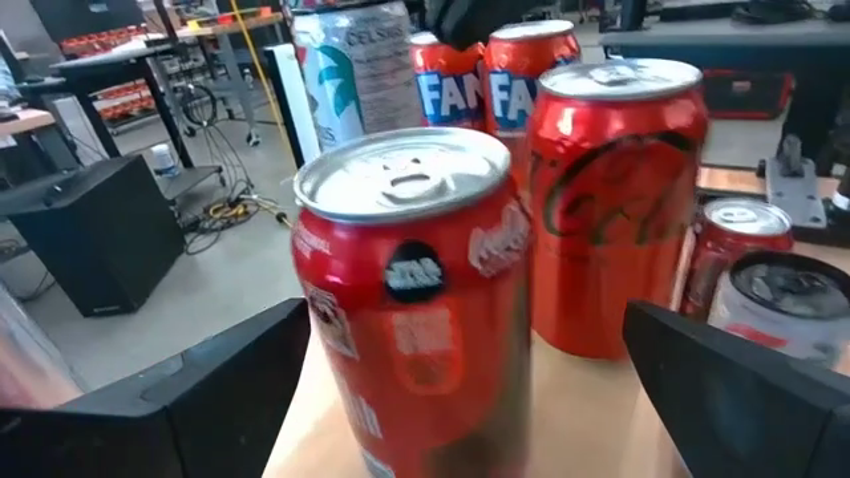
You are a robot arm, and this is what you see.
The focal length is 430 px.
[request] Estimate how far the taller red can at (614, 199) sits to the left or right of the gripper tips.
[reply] 5.5 centimetres right
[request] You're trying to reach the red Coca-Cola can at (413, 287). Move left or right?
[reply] left
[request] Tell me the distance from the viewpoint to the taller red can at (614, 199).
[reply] 15.0 centimetres
